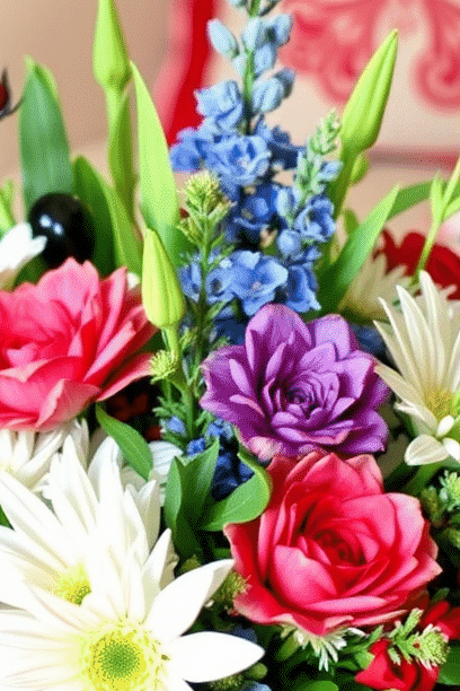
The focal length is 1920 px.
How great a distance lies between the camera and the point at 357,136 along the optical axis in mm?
850

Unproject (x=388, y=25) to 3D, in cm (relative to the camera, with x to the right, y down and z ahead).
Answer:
(18, -37, 224)

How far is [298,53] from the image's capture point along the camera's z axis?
7.39ft

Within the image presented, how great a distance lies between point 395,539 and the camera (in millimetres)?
723

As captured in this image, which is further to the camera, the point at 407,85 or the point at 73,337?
the point at 407,85

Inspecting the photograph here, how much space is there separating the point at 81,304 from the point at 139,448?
65 millimetres

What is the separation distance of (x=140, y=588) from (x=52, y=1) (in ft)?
5.60

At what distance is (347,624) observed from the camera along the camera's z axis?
71 cm

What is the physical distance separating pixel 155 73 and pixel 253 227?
1808mm

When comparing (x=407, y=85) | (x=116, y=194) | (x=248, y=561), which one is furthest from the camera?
(x=407, y=85)

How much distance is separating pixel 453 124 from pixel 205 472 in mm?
1553

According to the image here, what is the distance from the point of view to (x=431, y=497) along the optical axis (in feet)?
2.60

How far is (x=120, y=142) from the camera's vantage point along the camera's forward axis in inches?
37.7

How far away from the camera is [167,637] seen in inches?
28.3

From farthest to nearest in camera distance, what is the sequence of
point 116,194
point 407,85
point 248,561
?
point 407,85 → point 116,194 → point 248,561

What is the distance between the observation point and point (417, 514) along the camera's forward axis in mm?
728

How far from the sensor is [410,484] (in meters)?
0.81

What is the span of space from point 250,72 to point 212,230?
0.08 m

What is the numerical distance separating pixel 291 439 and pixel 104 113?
1742mm

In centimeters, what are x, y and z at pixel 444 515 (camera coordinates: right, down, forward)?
(9, 7, 80)

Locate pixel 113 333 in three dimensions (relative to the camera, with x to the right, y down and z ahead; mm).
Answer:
(-48, -5, 787)

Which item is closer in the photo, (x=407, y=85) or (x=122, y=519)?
(x=122, y=519)
